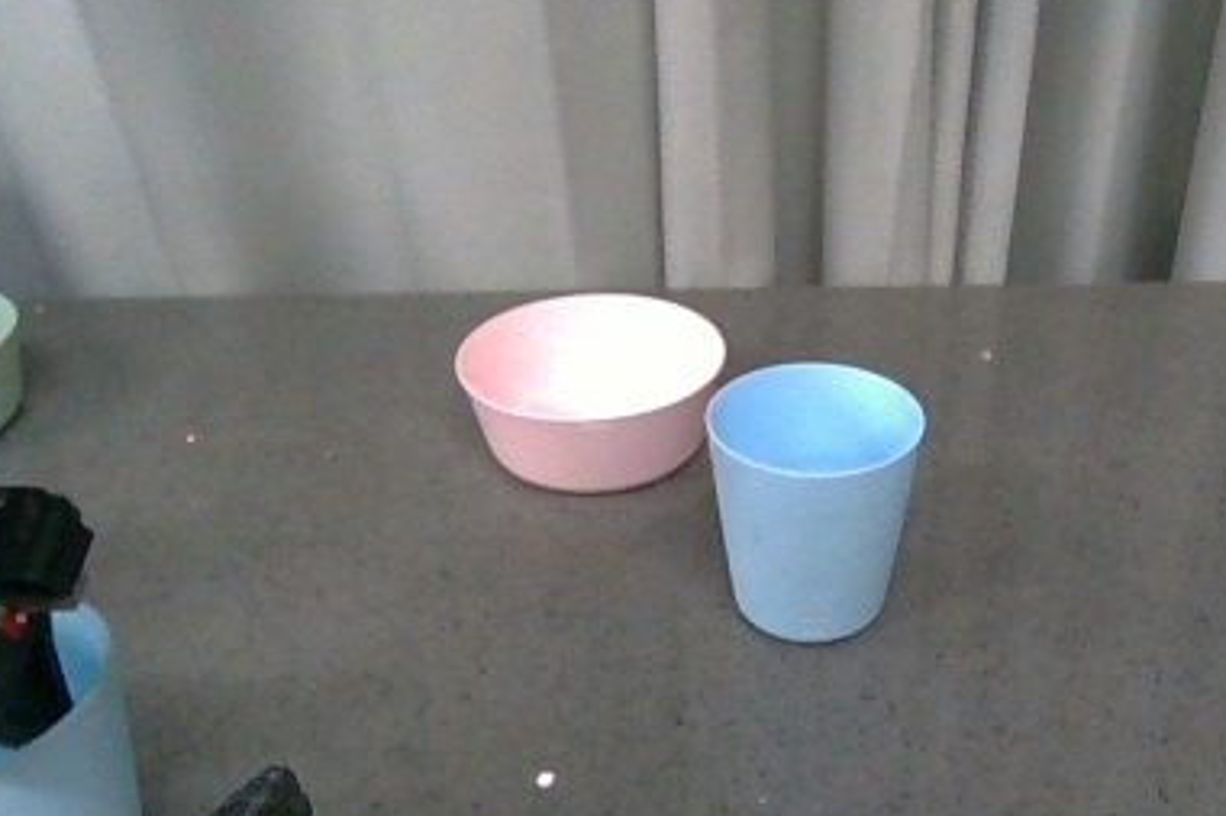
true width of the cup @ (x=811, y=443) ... 6.6 cm
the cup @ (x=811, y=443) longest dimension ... 10.6 cm
